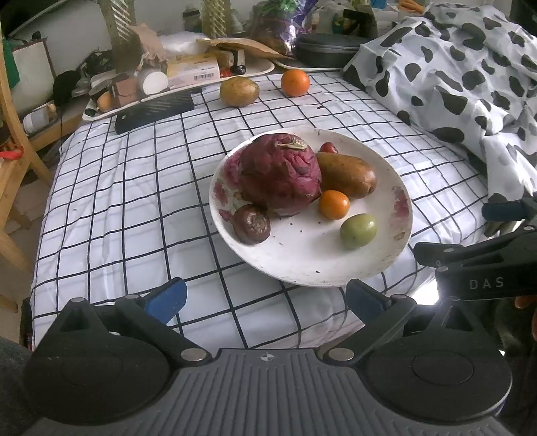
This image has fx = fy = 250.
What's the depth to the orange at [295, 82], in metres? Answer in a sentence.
Looking through the camera, the orange at [295, 82] is about 0.378 metres away.
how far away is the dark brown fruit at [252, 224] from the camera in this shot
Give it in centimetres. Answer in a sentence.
From the lens, the dark brown fruit at [252, 224] is about 21.1 centimetres away.
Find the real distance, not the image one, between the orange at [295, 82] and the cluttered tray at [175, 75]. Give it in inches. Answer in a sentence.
The distance of the orange at [295, 82] from the cluttered tray at [175, 75] is about 9.5 inches.
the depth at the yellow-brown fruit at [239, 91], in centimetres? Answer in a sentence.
The yellow-brown fruit at [239, 91] is at a depth of 34.9 centimetres.
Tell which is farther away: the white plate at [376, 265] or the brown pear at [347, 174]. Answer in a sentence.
Comparing the white plate at [376, 265] with the brown pear at [347, 174], the object at greater depth is the brown pear.
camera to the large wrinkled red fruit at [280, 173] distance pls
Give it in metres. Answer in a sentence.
In this image, the depth of the large wrinkled red fruit at [280, 173] is roughly 0.196 metres.
